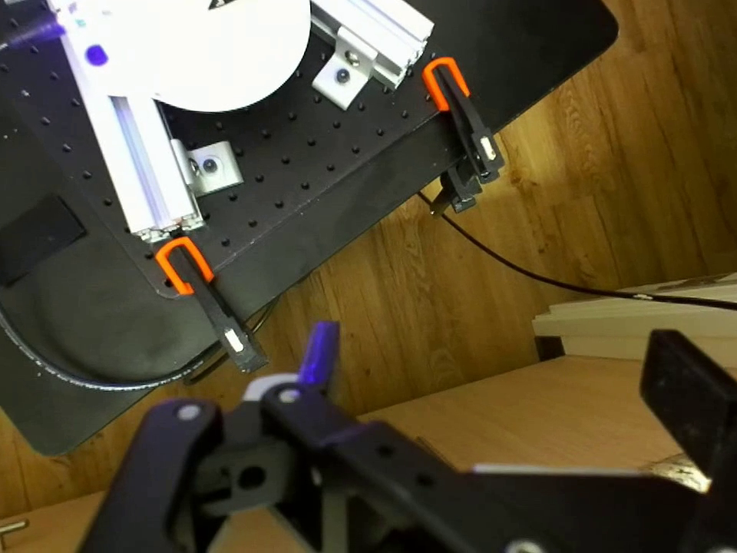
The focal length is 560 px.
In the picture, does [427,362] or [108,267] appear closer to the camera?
[108,267]

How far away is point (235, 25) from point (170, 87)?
64 mm

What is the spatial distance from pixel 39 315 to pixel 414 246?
925 millimetres

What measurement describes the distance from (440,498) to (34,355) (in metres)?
0.412

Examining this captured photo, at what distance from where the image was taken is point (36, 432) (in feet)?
1.386

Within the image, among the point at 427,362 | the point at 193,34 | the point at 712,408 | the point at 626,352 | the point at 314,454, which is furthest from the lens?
the point at 427,362

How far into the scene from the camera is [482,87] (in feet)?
1.625

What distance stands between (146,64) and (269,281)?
0.177 m

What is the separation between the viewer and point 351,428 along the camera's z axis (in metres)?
0.099

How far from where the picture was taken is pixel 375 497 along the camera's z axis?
84mm

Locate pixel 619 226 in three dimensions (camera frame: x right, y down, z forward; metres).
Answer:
(0.617, -0.124, 1.363)

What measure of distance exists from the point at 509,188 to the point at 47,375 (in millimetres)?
1124

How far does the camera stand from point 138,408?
118.9cm

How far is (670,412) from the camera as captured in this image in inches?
5.65

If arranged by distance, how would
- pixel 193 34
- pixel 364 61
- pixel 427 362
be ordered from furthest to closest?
pixel 427 362 → pixel 364 61 → pixel 193 34

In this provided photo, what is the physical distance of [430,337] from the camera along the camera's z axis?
4.137 feet

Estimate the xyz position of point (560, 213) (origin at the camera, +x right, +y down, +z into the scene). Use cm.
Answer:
(46.8, -15.2, 135.2)

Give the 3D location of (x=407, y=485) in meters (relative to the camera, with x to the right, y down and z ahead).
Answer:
(0.006, 0.031, 0.083)

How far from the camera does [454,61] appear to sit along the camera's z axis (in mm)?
490

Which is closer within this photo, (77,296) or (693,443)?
(693,443)

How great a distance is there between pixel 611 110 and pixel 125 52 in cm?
129.1

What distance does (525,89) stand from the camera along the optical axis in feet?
1.645
